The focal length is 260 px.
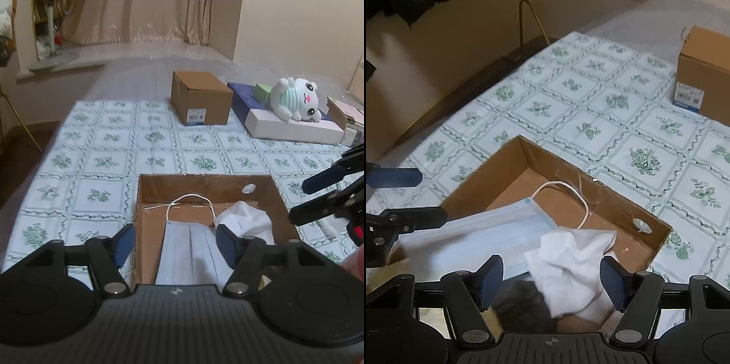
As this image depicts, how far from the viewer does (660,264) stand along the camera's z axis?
264 mm

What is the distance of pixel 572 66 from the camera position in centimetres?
50.6

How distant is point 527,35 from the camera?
1.51m

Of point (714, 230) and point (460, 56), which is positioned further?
point (460, 56)

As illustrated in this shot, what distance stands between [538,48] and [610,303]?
174.2 cm

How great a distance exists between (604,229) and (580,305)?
0.333 feet

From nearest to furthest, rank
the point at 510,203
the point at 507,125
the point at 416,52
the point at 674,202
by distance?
the point at 674,202 → the point at 510,203 → the point at 507,125 → the point at 416,52

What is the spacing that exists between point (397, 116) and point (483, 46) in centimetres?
61.8

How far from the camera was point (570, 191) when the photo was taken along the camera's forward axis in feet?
1.07

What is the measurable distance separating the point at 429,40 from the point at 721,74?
1.28 m

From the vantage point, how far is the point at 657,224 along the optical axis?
233 millimetres

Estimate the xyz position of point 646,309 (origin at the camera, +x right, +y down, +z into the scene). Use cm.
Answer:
(3.0, 3.7, 6.7)

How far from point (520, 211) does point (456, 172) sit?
0.15 metres

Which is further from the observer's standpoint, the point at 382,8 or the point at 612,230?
the point at 382,8

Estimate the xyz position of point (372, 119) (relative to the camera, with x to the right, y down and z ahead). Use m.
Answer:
(-0.891, -0.329, 1.079)

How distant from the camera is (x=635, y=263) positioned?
0.27 meters

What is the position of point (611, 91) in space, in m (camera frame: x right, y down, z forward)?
(0.114, -0.166, 0.446)

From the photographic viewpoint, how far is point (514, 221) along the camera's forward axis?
0.29 m

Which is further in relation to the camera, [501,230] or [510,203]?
[510,203]

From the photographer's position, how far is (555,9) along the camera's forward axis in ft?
4.49

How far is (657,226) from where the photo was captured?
23.4 cm

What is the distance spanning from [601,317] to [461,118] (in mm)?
410

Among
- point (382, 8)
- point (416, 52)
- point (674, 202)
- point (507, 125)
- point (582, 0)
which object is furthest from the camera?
point (582, 0)
